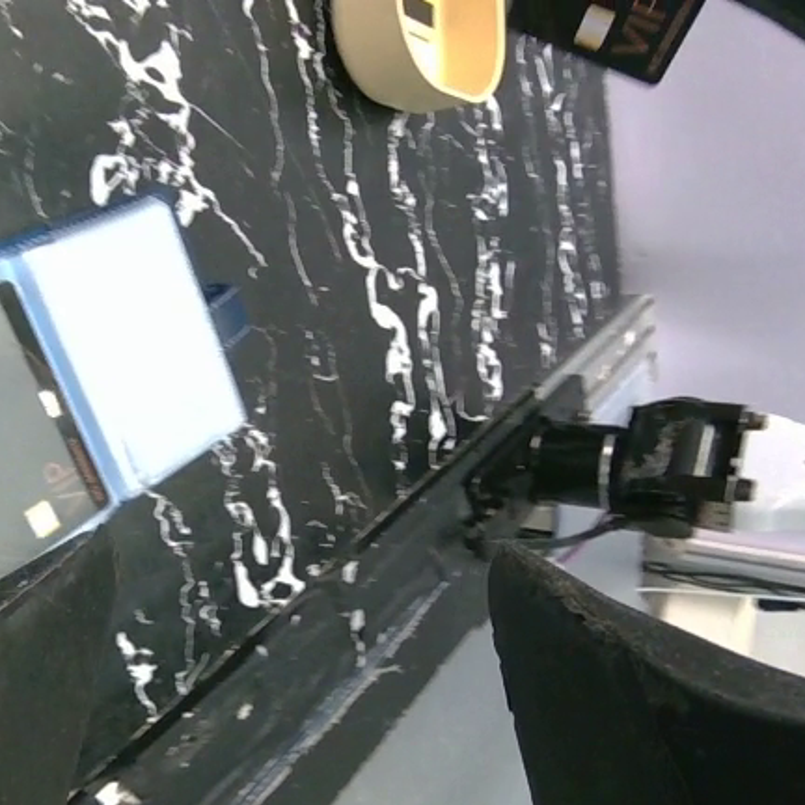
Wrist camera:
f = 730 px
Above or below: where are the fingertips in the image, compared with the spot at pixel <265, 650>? Above.
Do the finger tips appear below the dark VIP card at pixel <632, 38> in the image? Yes.
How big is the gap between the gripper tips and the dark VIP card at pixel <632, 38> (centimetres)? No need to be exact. 19 centimetres.
